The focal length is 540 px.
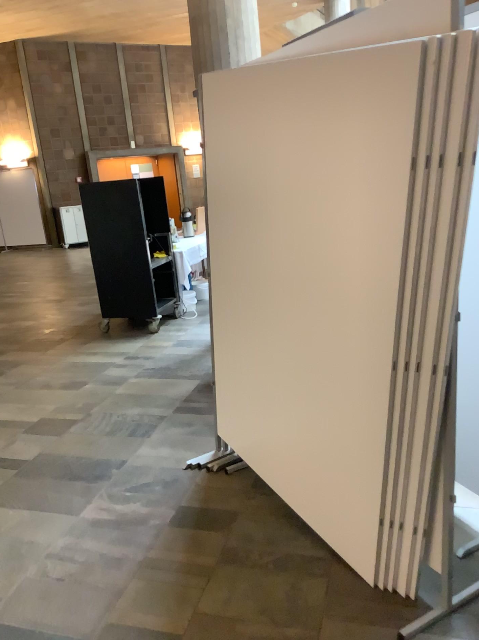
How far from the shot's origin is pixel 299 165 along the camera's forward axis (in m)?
1.85

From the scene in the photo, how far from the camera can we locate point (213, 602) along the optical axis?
1.97 meters

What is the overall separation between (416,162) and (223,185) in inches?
40.7

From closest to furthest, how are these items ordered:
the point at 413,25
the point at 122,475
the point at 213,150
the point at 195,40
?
the point at 413,25 → the point at 213,150 → the point at 122,475 → the point at 195,40

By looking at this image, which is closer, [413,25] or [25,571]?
[413,25]

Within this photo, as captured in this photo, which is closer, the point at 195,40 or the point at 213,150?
the point at 213,150

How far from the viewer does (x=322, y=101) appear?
5.52 feet

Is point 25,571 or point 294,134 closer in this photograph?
point 294,134

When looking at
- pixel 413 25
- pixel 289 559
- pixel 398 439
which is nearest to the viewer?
pixel 413 25

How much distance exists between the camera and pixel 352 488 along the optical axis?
6.43ft

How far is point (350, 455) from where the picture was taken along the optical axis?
194 centimetres

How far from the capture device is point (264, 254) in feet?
7.08

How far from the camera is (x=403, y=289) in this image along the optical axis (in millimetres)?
1574

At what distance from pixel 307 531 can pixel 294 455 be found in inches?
13.0

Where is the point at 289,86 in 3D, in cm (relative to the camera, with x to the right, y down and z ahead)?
(17, -78, 181)

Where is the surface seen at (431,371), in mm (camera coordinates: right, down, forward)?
(573, 152, 1601)

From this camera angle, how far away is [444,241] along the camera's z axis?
1.46 m

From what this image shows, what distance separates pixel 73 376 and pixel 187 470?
1.96 meters

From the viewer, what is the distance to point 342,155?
1.65m

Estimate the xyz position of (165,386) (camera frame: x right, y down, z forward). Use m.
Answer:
(-0.56, 0.50, 4.05)

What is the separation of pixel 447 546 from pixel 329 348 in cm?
76

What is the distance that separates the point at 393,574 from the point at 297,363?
2.72 ft

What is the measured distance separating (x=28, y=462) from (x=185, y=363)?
1.64 m
